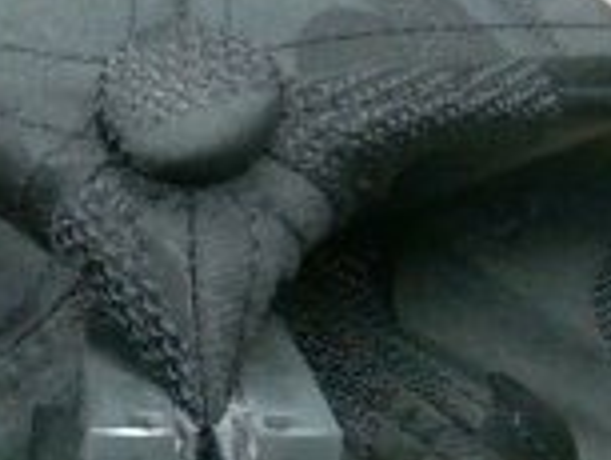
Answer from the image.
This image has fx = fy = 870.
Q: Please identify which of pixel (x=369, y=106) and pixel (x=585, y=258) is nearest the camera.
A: pixel (x=369, y=106)
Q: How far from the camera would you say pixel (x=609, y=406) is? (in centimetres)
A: 12.1 centimetres
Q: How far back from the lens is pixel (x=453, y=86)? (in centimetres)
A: 9.8 centimetres
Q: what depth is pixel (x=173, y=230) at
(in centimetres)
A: 8.6 centimetres
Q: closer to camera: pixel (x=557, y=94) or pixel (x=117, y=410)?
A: pixel (x=117, y=410)
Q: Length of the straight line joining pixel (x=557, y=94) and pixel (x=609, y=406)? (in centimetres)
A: 4.4 centimetres
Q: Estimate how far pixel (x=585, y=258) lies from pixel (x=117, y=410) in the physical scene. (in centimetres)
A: 6.8 centimetres
